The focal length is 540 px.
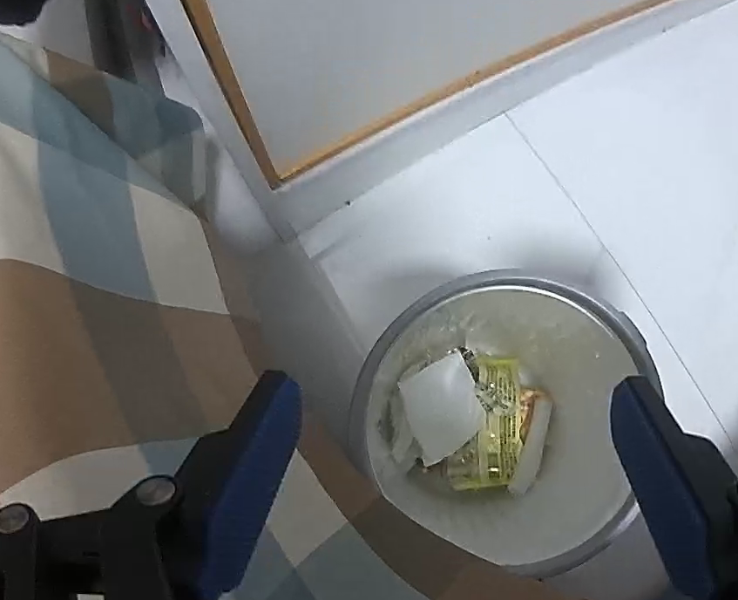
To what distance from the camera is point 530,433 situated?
1.524 feet

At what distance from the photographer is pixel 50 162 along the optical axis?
180 millimetres

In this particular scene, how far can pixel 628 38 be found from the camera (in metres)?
0.559

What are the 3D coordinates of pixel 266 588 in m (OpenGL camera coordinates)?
(-0.038, -0.099, -0.164)

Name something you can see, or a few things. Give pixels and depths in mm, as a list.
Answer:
- yellow wrapper [497,437]: 473 mm
- white tissue [441,411]: 472 mm
- checked tablecloth [18,319]: 133 mm

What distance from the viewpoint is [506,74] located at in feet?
1.531

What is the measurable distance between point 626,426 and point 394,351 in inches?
9.29

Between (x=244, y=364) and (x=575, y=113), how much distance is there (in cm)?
51.1

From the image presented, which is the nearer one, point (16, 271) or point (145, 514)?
point (145, 514)

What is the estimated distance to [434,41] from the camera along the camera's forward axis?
381 millimetres

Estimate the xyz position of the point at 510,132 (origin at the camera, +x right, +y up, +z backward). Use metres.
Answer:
(0.160, 0.193, -0.582)

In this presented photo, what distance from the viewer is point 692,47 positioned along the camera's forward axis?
1.965ft

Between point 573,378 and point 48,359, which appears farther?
point 573,378

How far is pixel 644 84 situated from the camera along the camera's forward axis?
1.928 ft

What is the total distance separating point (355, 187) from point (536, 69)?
22.7 cm

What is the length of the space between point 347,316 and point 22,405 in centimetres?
43.6

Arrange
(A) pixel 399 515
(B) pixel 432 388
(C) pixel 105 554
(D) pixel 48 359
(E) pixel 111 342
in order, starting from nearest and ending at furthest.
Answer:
(C) pixel 105 554 → (D) pixel 48 359 → (E) pixel 111 342 → (A) pixel 399 515 → (B) pixel 432 388

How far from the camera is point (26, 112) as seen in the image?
0.175 metres
